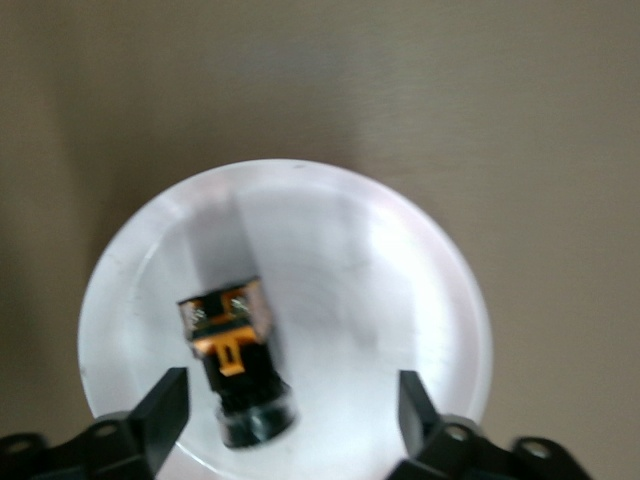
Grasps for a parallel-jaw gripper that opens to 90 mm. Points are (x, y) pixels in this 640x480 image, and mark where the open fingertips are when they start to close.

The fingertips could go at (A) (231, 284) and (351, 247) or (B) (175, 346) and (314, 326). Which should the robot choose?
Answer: B

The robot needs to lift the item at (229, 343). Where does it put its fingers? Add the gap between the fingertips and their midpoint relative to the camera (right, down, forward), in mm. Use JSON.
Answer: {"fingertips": [[181, 399], [315, 296]], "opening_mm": 85, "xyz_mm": [-36, 51, 184]}

